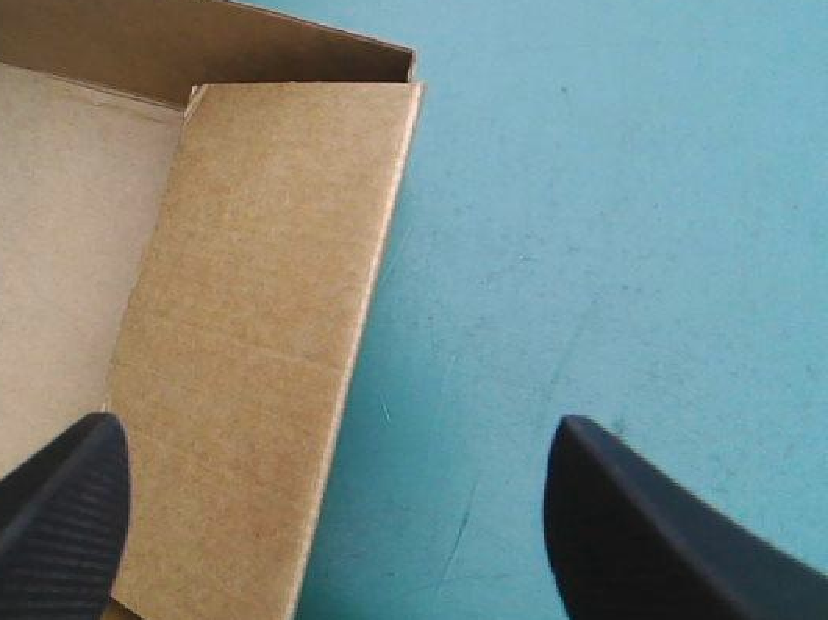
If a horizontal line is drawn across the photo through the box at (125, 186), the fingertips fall below it.
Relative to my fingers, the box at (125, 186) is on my left.
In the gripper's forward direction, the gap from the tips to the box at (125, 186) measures 9 in.
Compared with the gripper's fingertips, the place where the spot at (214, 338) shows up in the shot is higher.
